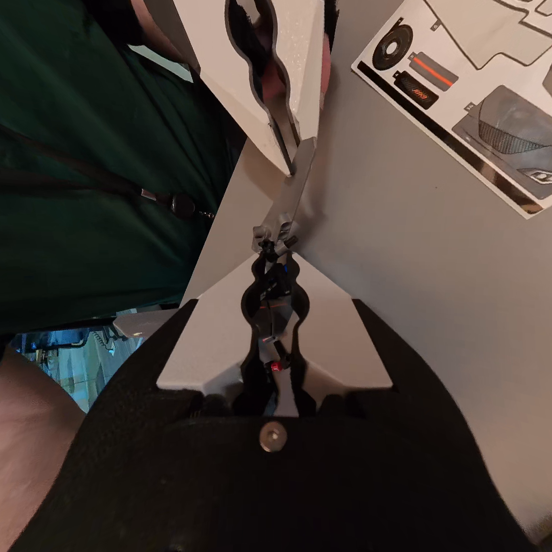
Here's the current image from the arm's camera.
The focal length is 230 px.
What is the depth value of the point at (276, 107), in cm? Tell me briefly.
21.3 centimetres.
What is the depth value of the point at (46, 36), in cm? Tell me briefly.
21.2 centimetres.
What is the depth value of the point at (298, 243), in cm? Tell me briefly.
19.3 centimetres.
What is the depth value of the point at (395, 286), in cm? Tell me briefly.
14.2 centimetres.
